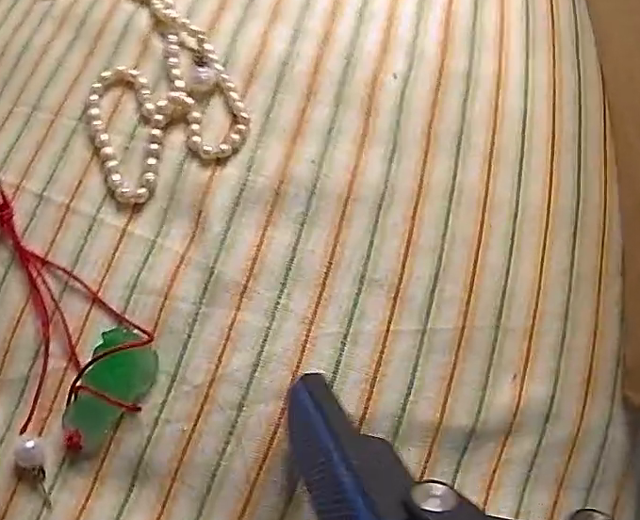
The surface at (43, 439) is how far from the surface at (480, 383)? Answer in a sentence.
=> Between the surface at (480, 383) and the surface at (43, 439), the distance is 0.109 meters.
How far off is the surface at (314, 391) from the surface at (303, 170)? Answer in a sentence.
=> Measured point to point, the surface at (303, 170) and the surface at (314, 391) are 0.065 meters apart.
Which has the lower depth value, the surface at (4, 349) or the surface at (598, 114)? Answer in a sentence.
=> Comparing how far the surface at (4, 349) and the surface at (598, 114) are from the camera, the nearer is the surface at (4, 349).
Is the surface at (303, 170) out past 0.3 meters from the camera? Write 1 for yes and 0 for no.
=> 0
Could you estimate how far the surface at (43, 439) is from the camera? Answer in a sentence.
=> As far as I can tell, the surface at (43, 439) is 0.129 meters from the camera.
